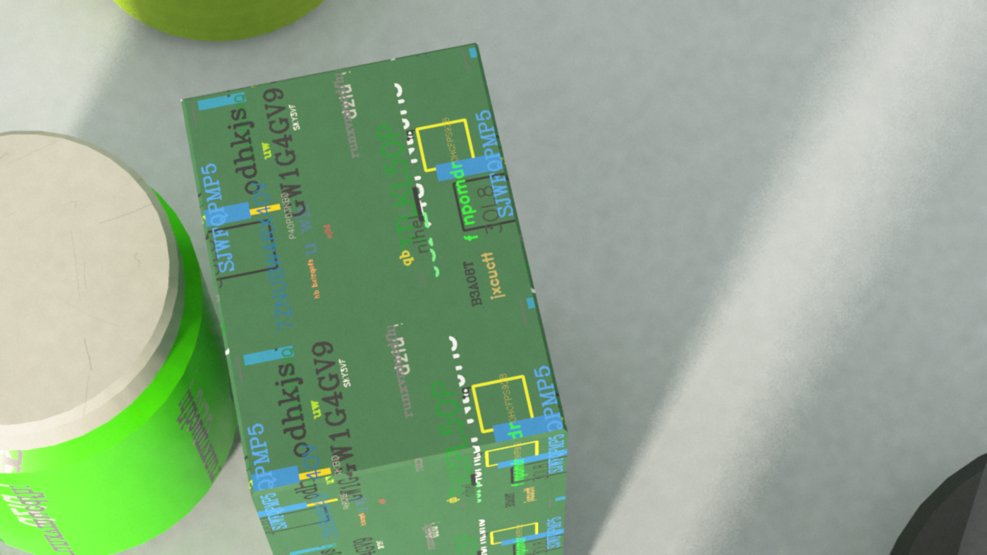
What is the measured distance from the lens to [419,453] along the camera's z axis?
49.9 cm

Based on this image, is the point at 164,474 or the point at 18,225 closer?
the point at 18,225

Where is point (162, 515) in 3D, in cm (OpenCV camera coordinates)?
(-8.8, 6.4, 63.6)

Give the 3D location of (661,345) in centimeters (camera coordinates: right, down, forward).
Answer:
(4.7, 1.9, 67.2)

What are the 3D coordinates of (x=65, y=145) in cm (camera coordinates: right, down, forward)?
(-10.5, -3.2, 58.4)

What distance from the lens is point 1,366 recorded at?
1.845 feet

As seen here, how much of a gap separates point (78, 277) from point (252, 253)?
7.1 centimetres

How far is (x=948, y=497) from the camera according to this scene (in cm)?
61.8

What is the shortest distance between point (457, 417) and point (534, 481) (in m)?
0.035

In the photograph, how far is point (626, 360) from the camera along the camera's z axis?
671mm

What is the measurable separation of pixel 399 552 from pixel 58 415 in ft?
0.282

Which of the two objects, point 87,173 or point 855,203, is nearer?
point 87,173

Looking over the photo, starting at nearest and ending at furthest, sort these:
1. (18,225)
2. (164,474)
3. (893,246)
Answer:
(18,225)
(164,474)
(893,246)

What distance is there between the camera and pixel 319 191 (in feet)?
1.714

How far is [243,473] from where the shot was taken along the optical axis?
0.660 meters

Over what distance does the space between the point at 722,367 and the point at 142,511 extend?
167 millimetres

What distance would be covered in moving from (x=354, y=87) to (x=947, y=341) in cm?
22.0

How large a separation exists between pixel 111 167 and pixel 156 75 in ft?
0.427

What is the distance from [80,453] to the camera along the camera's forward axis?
57.3 centimetres

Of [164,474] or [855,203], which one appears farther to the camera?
[855,203]

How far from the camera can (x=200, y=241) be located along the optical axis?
2.252ft

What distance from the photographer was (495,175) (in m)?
0.523

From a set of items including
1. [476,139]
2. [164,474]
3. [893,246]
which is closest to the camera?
[476,139]
